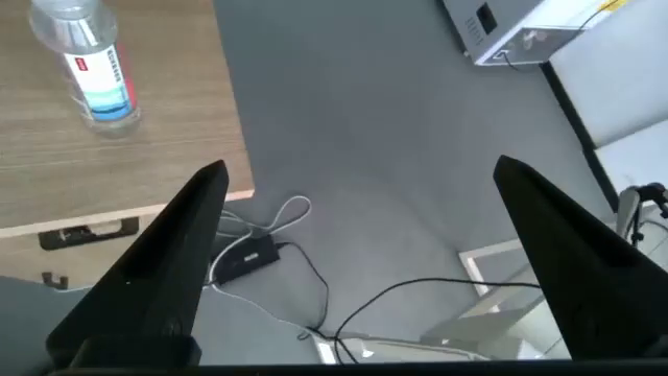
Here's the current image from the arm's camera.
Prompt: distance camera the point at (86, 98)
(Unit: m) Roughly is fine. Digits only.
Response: 0.32

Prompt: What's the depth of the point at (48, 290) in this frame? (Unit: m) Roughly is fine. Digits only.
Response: 0.80

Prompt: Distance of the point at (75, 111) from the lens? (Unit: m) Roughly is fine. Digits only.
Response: 0.36

